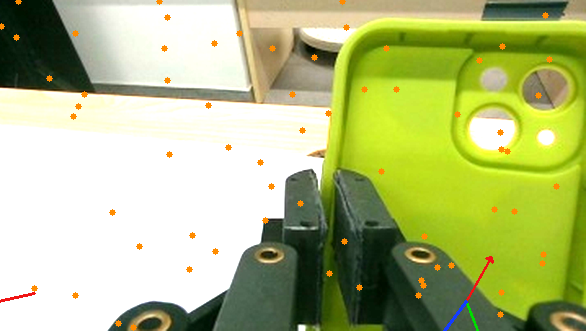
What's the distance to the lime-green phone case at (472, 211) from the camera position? Its depth is about 10.8 centimeters.
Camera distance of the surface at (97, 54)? Close to 154.3 centimeters.
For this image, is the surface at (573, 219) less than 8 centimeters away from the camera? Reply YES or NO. NO
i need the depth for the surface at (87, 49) Estimated at 153.8 centimeters.
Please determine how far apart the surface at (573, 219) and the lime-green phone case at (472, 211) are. Approximately 2.6 centimeters.
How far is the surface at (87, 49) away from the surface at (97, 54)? ~4.5 centimeters
